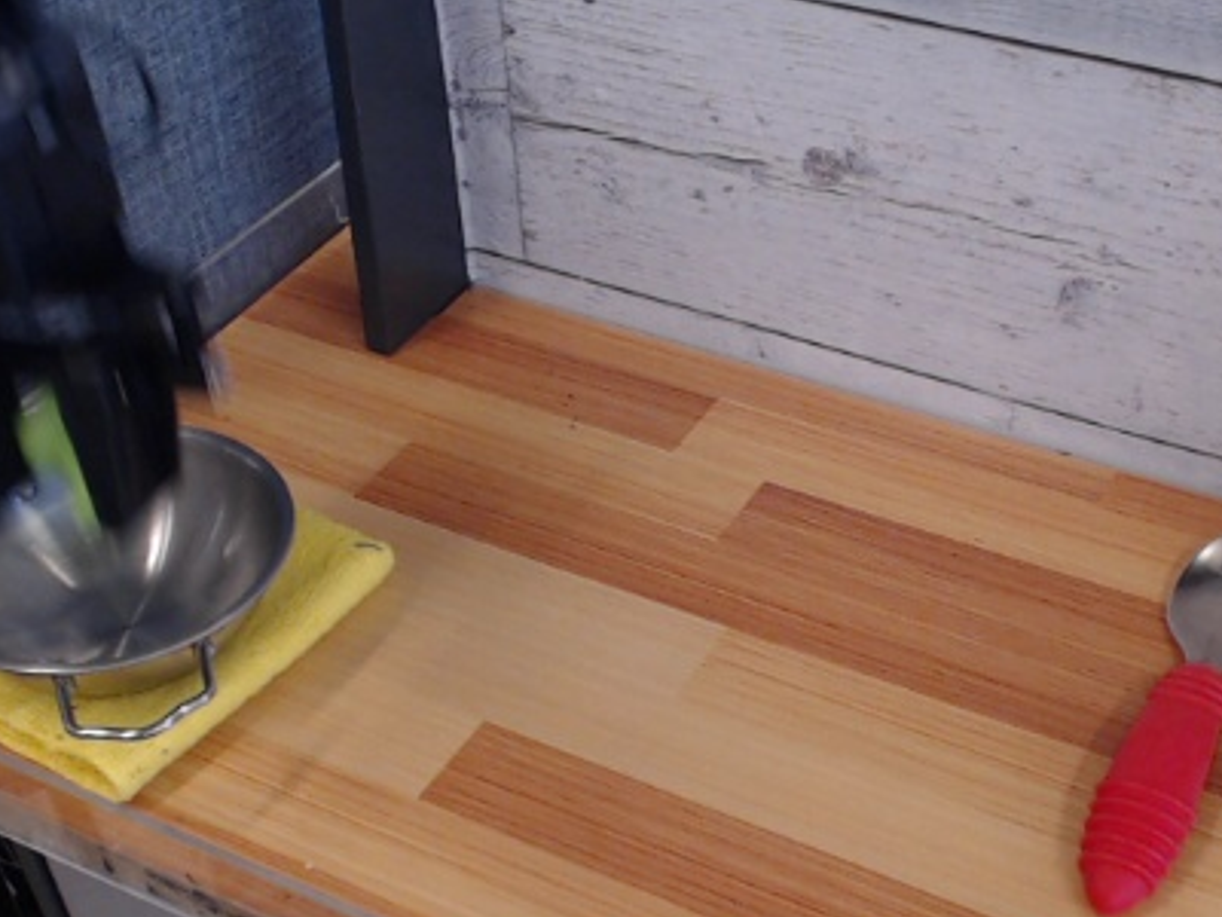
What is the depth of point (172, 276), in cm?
41.8
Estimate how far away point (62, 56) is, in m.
0.418
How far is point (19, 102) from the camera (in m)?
0.406
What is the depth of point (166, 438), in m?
0.457
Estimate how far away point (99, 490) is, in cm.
44.3
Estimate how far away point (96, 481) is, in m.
0.441
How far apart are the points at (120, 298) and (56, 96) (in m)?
0.049
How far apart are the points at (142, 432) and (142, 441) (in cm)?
0.2
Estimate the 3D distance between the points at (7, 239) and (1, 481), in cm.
7.9
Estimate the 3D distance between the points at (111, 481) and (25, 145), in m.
0.077
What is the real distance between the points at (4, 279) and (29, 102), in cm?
3.9
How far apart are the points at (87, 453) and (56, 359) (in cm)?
2.3
